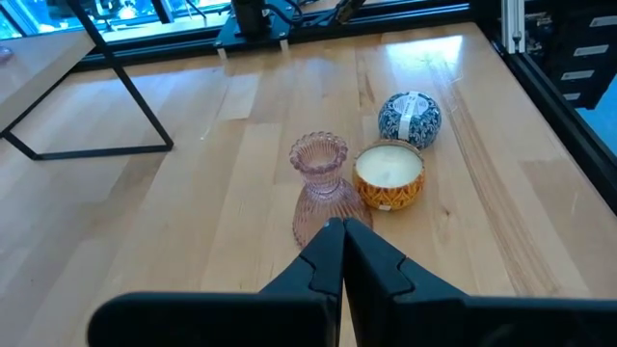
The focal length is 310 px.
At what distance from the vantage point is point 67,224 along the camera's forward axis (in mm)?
322

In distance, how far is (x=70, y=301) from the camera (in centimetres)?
26.3

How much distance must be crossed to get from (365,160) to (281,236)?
0.327 ft

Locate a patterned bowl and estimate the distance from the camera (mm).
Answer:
(388,177), 259 mm

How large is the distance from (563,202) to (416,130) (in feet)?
0.437

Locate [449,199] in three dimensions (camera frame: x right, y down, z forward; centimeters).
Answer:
(12.2, 1.9, 27.4)

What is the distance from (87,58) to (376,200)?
0.605 metres

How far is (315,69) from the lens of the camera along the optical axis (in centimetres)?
45.2

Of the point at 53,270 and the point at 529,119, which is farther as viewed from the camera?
the point at 529,119

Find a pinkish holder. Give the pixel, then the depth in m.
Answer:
(318, 188), 0.222 m

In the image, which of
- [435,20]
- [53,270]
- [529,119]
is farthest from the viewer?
[435,20]

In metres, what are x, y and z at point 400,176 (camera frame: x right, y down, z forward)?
(0.074, 0.000, 0.258)

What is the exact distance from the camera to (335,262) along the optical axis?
0.235ft

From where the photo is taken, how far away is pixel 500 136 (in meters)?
0.314

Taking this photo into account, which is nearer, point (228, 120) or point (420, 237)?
point (420, 237)

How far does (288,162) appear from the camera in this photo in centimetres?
33.5

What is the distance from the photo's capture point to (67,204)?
34.2cm

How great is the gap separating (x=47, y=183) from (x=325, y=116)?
0.344m

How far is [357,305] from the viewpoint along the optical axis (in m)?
0.083
